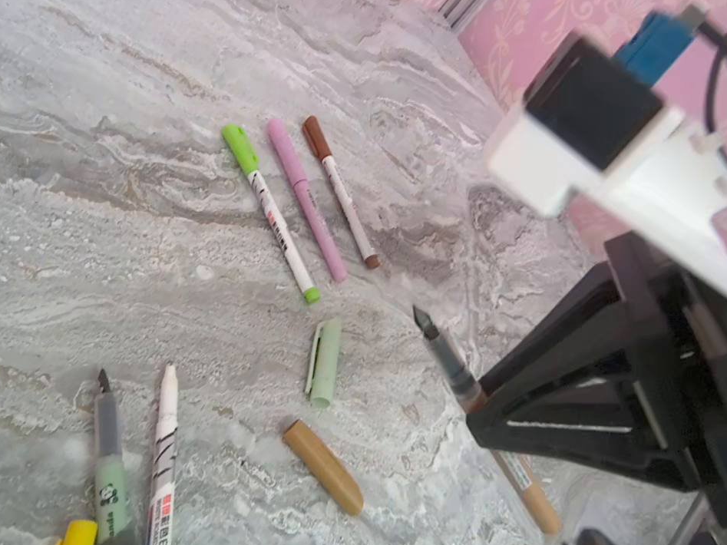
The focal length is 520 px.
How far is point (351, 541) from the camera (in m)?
0.29
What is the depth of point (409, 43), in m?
0.70
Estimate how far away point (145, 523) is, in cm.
23.2
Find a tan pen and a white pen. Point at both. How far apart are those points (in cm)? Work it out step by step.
Tan pen: at (465, 385), depth ≈ 22.0 cm
White pen: at (235, 136), depth ≈ 38.0 cm
Difference across the image ≈ 19.1 cm
Depth difference = 38.0 - 22.0 = 16.0 cm
Distance = √(difference across the image² + depth difference²) = √(19.1² + 16.0²) = 24.9 cm
